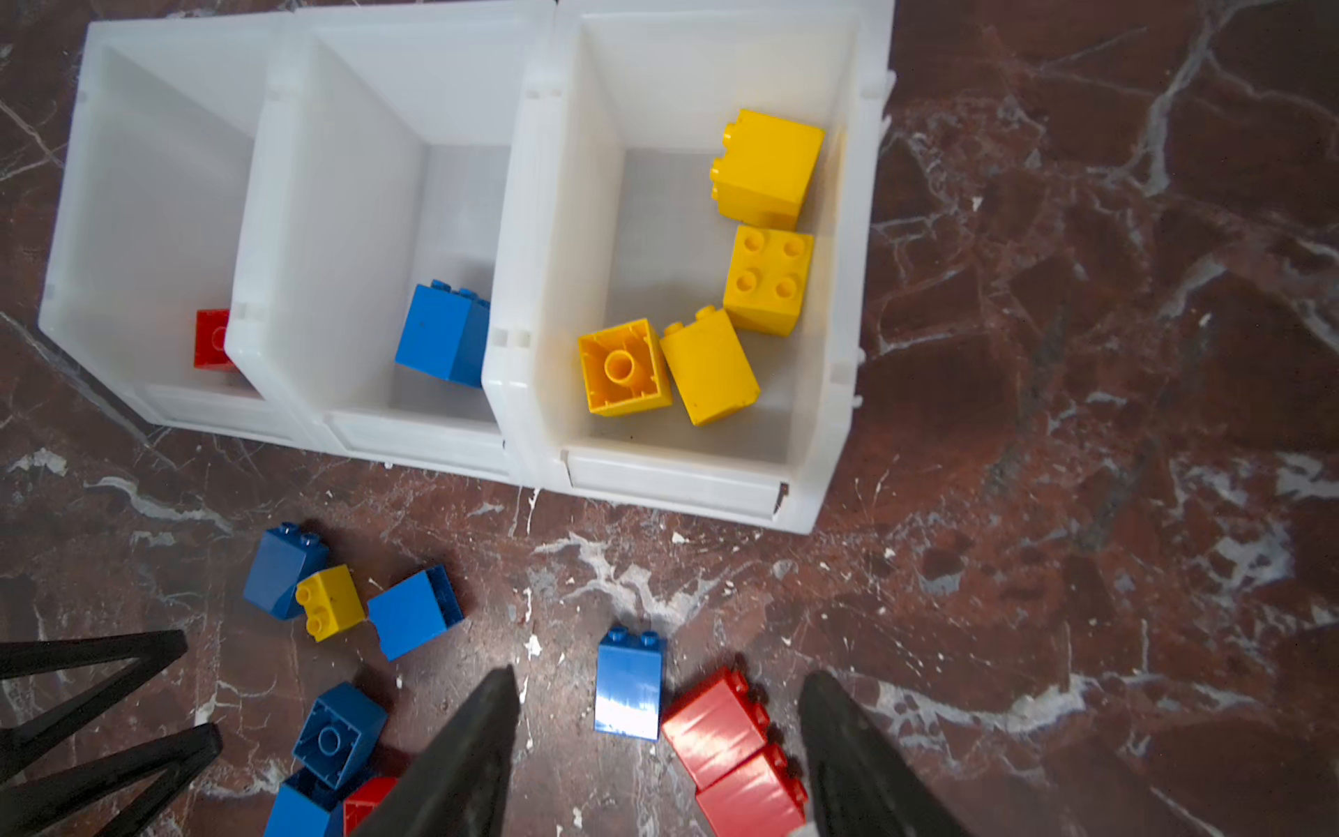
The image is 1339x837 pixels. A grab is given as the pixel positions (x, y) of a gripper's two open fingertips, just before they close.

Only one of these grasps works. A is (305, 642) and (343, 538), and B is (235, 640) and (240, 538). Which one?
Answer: A

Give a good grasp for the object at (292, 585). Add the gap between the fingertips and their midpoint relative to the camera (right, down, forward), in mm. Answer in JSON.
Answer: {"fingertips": [[288, 631], [330, 522]], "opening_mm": 63, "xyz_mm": [-199, 84, 271]}

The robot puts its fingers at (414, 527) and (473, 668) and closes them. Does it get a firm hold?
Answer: Yes

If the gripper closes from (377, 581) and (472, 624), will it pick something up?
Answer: Yes

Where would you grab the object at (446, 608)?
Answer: [[402, 561], [439, 657]]

